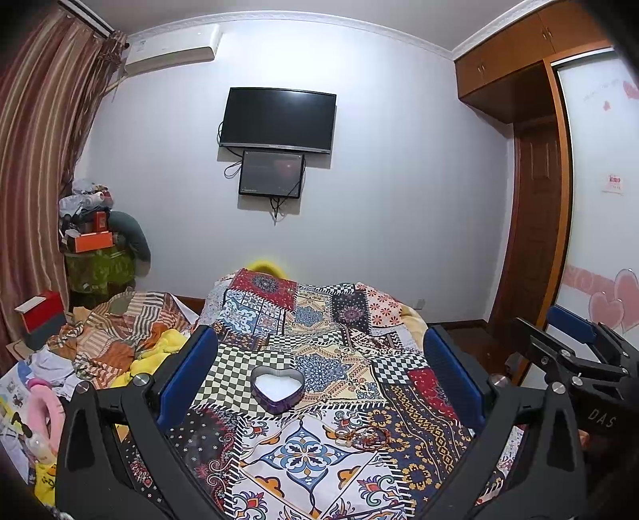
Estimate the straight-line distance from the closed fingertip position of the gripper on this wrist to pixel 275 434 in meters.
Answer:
0.286

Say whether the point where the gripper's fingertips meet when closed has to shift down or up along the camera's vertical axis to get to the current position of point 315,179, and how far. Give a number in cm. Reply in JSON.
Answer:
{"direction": "up", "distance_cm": 55.2}

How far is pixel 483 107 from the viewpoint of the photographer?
4.935ft

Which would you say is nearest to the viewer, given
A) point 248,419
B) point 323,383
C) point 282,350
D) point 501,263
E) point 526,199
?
point 248,419

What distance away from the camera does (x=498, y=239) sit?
185.5cm

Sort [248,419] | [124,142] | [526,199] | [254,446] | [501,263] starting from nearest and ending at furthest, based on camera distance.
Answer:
[254,446]
[248,419]
[124,142]
[526,199]
[501,263]

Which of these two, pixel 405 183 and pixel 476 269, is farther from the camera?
pixel 476 269

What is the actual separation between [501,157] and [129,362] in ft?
9.436

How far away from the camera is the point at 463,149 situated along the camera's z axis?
163.4 centimetres

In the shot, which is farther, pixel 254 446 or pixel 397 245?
pixel 397 245

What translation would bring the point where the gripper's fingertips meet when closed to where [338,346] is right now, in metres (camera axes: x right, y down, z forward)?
(0.044, 0.182, 0.445)

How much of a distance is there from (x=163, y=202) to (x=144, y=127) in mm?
641

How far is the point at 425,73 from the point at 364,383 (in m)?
2.189

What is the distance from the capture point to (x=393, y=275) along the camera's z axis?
1.788 meters

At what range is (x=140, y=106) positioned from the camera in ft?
4.082

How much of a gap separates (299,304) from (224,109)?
140.1 centimetres

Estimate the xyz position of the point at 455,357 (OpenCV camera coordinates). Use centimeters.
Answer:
(5.4, 4.0, 8.3)

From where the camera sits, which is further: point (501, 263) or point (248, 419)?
point (501, 263)

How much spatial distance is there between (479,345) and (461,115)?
1969 millimetres

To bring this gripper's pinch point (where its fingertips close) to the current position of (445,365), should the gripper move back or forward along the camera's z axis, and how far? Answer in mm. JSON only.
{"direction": "back", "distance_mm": 44}

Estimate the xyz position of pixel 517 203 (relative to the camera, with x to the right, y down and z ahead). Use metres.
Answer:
(1.774, -0.489, 1.643)

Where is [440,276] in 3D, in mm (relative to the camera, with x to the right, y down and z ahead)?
(991, 151, 1849)

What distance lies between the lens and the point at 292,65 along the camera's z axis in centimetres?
135.2

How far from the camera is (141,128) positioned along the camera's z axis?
1292mm

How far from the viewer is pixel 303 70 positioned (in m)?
1.371

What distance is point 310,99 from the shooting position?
137.1cm

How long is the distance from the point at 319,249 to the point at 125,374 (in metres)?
1.389
